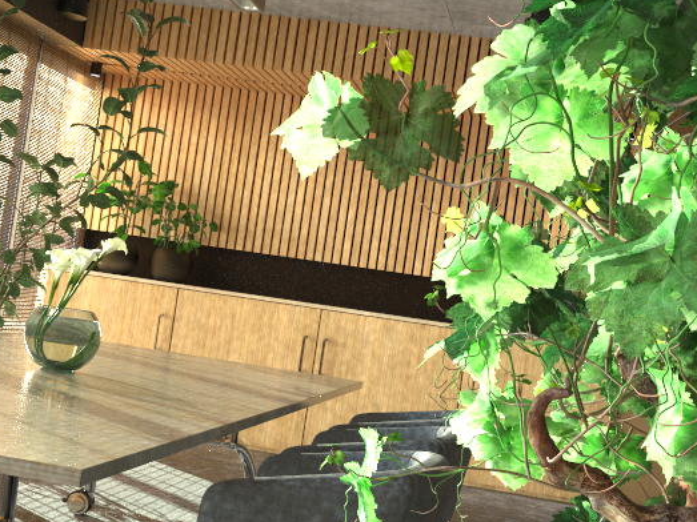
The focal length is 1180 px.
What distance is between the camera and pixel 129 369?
5.09 m

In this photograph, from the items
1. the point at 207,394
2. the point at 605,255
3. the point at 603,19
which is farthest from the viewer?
the point at 207,394

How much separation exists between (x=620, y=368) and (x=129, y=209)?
8961 millimetres

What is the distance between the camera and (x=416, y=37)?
30.1ft

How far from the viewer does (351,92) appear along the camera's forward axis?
92 cm

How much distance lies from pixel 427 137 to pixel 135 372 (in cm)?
432

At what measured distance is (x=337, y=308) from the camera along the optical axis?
9.70m

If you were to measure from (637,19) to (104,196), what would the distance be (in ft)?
25.0

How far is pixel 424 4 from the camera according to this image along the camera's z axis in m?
8.37

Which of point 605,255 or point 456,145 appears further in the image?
point 456,145

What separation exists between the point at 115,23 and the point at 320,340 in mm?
3063

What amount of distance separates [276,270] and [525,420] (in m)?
9.11

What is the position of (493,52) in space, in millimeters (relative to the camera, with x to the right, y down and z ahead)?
(1117, -1602, 9081)

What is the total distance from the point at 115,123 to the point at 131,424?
25.5 ft

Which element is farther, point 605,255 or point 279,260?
point 279,260

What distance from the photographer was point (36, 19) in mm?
8795

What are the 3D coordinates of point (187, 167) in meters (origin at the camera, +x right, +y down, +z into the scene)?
(-1.44, -0.84, 10.62)

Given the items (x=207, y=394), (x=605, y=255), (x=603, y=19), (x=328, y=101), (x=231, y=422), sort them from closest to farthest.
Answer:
(x=605, y=255) < (x=603, y=19) < (x=328, y=101) < (x=231, y=422) < (x=207, y=394)

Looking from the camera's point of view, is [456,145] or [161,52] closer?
[456,145]

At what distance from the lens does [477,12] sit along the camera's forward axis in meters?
8.38

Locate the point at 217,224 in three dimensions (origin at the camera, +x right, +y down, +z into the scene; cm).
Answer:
(-116, -33, 1055)

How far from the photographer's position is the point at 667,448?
3.39 ft

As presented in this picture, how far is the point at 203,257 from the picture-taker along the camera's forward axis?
10.8 meters
